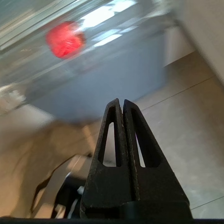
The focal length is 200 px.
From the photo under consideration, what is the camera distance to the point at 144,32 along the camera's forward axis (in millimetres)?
489

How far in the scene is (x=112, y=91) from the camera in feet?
3.31

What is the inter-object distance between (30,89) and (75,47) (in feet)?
0.46

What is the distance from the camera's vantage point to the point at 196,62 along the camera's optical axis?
4.220 ft

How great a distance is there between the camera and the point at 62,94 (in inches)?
32.84

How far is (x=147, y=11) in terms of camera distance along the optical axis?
0.44m

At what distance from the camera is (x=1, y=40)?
560 mm

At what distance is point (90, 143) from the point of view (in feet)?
4.22

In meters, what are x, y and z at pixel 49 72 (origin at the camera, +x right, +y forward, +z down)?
(-0.142, 0.448, -0.088)

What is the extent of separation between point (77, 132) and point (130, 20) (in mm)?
978

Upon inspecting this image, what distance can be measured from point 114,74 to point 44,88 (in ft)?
1.52

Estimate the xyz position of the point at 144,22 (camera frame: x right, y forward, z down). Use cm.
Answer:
(7.4, 46.4, -20.4)

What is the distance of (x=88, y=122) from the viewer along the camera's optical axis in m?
1.24

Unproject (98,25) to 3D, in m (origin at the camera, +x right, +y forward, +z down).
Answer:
(-0.029, 0.427, -0.182)

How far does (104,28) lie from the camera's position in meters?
0.44
